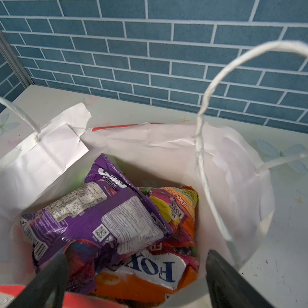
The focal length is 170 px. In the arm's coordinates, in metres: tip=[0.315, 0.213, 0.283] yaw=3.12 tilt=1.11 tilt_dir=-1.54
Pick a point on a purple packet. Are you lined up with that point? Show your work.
Purple packet: at (96, 221)
Going straight down, the gripper lands at: (144, 279)
Offset right in the picture ≈ -0.042 m
Offset up in the picture ≈ 0.042 m
Picture right, in the arm's axes = (cos(yaw), sin(yaw)) = (cos(3.12), sin(3.12)) = (-1.000, 0.022)
Picture up, in the arm's axes = (-sin(yaw), cos(yaw)) = (-0.022, -1.000)
Move = offset right × picture right + offset up × picture up = -0.042 × (-1.000, 0.022) + 0.042 × (-0.022, -1.000) = (0.041, -0.043) m
Target = tip + move = (0.315, 0.213) + (0.041, -0.043) = (0.356, 0.170) m
Distance to move = √(0.041² + (-0.043)²) = 0.059 m
Lined up (within 0.02 m)? 0.059 ≥ 0.02, so no
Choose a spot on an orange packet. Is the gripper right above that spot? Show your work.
Orange packet: at (149, 280)
Going straight down, the gripper lands at: (144, 279)
Offset right in the picture ≈ 0.005 m
Offset up in the picture ≈ -0.001 m
Picture right, in the arm's axes = (cos(yaw), sin(yaw)) = (cos(3.12), sin(3.12)) = (-1.000, 0.022)
Picture up, in the arm's axes = (-sin(yaw), cos(yaw)) = (-0.022, -1.000)
Move = offset right × picture right + offset up × picture up = 0.005 × (-1.000, 0.022) + (-0.001) × (-0.022, -1.000) = (-0.005, 0.001) m
Target = tip + move = (0.315, 0.213) + (-0.005, 0.001) = (0.310, 0.214) m
Distance to move = √((-0.005)² + 0.001²) = 0.005 m
Lined up (within 0.02 m)? 0.005 < 0.02, so yes
